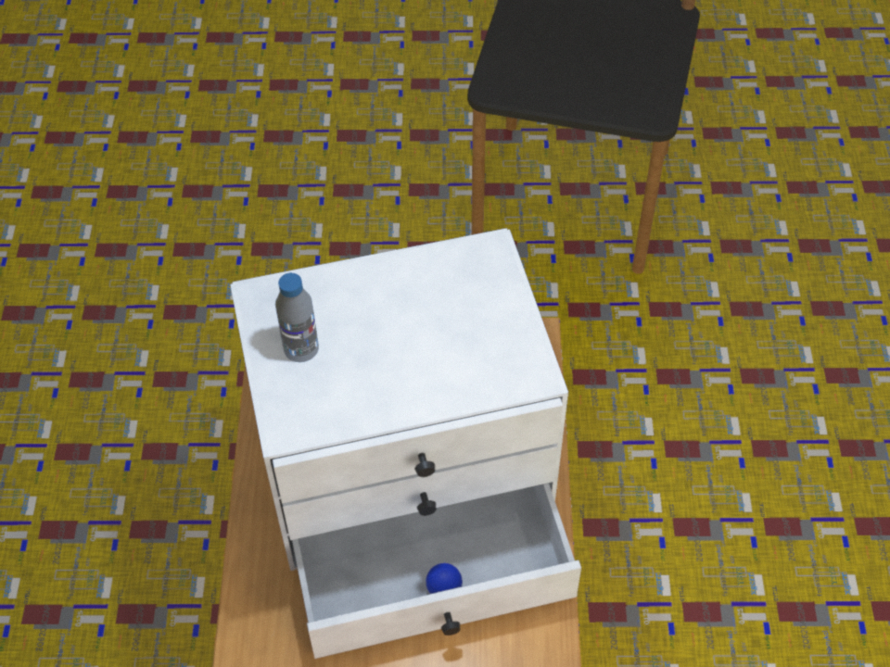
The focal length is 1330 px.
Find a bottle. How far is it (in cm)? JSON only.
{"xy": [296, 319], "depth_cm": 169.2}
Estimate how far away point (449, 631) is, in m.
1.828
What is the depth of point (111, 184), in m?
3.227
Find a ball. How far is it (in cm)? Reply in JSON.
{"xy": [443, 578], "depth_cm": 187.3}
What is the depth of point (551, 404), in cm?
173.8
